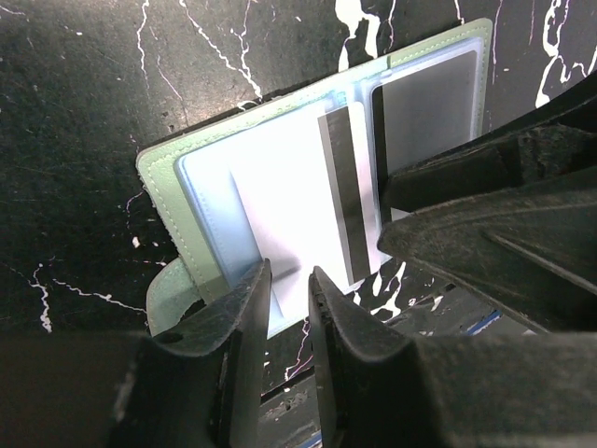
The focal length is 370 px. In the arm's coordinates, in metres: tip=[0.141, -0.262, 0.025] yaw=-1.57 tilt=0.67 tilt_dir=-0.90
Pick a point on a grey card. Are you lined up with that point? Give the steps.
Grey card: at (429, 104)
Going straight down, the gripper lands at: (279, 265)
Offset right in the picture ≈ 0.074 m
Offset up in the picture ≈ 0.060 m
Picture right, in the arm's axes = (cos(yaw), sin(yaw)) = (cos(-1.57), sin(-1.57)) = (0.001, -1.000)
Picture up, in the arm's axes = (-sin(yaw), cos(yaw)) = (1.000, 0.001)
Move = offset right × picture right + offset up × picture up = 0.074 × (0.001, -1.000) + 0.060 × (1.000, 0.001) = (0.060, -0.074) m
Goal = tip + move = (0.141, -0.262) + (0.060, -0.074) = (0.201, -0.336) m
Distance to move = √(0.060² + (-0.074)²) = 0.095 m
Lined up (within 0.02 m)? 0.095 ≥ 0.02, so no
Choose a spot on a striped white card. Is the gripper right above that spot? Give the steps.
Striped white card: at (281, 206)
Going straight down, the gripper lands at: (279, 265)
Offset right in the picture ≈ 0.001 m
Offset up in the picture ≈ 0.027 m
Picture right, in the arm's axes = (cos(yaw), sin(yaw)) = (cos(-1.57), sin(-1.57)) = (0.001, -1.000)
Picture up, in the arm's axes = (-sin(yaw), cos(yaw)) = (1.000, 0.001)
Move = offset right × picture right + offset up × picture up = 0.001 × (0.001, -1.000) + 0.027 × (1.000, 0.001) = (0.027, -0.001) m
Goal = tip + move = (0.141, -0.262) + (0.027, -0.001) = (0.168, -0.263) m
Distance to move = √(0.027² + (-0.001)²) = 0.027 m
Lined up (within 0.02 m)? 0.027 ≥ 0.02, so no
